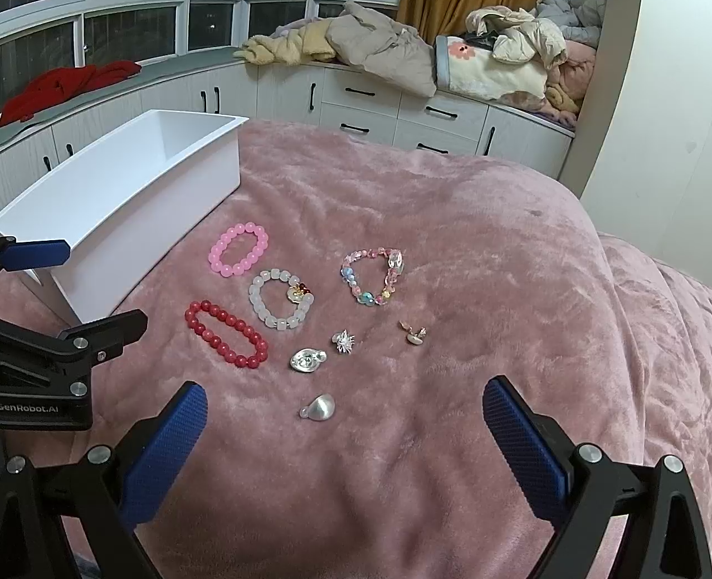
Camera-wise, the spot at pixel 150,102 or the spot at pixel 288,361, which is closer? The spot at pixel 288,361.
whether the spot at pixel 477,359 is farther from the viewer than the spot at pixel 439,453 Yes.
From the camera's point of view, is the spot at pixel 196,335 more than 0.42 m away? No.
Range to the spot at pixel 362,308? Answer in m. 0.319 m.
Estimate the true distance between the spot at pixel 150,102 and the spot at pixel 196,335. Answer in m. 1.082 m.
